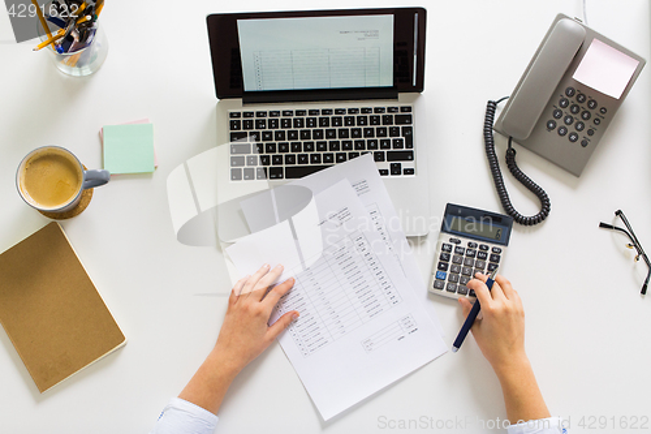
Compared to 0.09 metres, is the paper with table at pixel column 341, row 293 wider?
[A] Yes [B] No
[A] Yes
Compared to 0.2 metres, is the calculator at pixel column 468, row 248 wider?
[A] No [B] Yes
[A] No
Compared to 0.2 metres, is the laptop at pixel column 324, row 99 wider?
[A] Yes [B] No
[A] Yes
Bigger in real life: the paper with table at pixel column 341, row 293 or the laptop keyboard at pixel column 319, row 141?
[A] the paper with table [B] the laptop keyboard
[A] the paper with table
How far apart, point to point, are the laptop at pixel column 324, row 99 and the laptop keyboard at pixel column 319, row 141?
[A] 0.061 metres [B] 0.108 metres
[A] 0.061 metres
